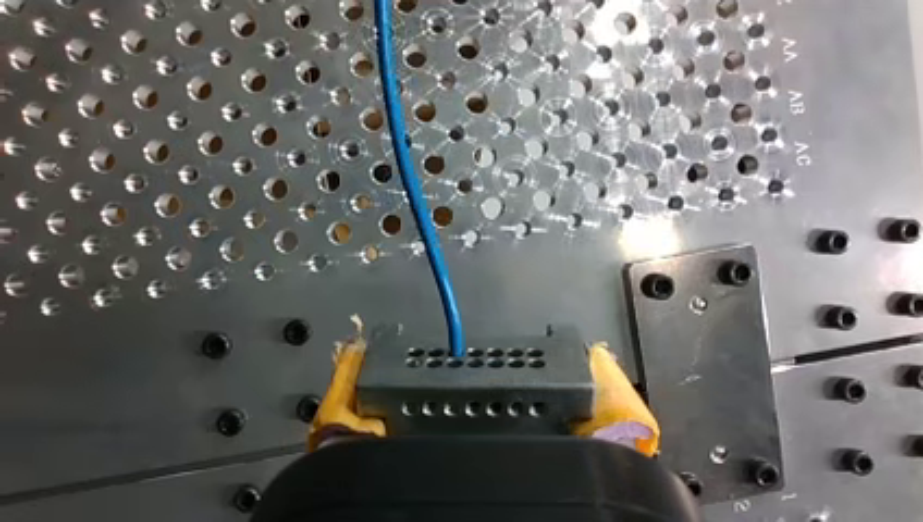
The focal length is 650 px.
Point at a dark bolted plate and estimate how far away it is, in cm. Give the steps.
Location: (702, 359)
Endpoints: (641, 384), (769, 367)
Size in pixels = √((769 - 641)² + (384 - 367)²) = 129 px
Physical size ≈ 5.1 cm
Distance from the camera = focal length · physical size / size in pixels = 650 · 5.1 / 129 = 25.7 cm
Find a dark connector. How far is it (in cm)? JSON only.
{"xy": [473, 381], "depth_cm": 11.1}
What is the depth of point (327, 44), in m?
0.245
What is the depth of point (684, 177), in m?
0.256
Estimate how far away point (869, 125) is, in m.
0.258
